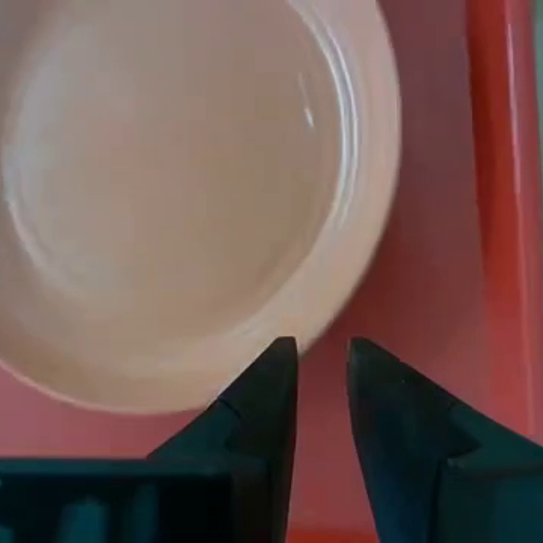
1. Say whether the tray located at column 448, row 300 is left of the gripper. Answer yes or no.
No.
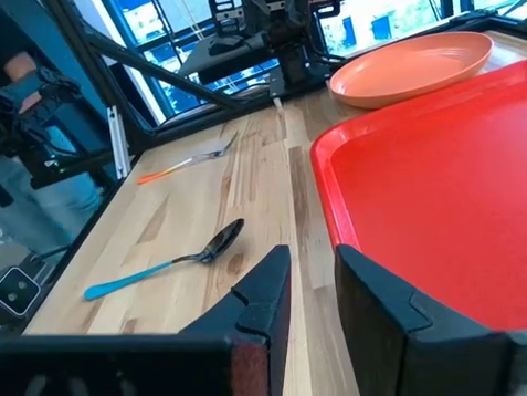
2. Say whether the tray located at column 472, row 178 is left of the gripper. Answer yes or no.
No.
